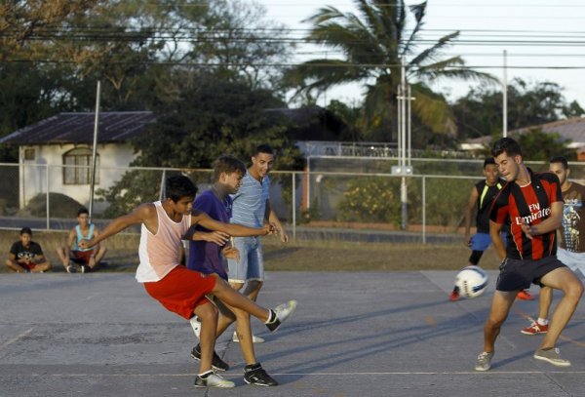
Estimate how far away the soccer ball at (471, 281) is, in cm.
784.8
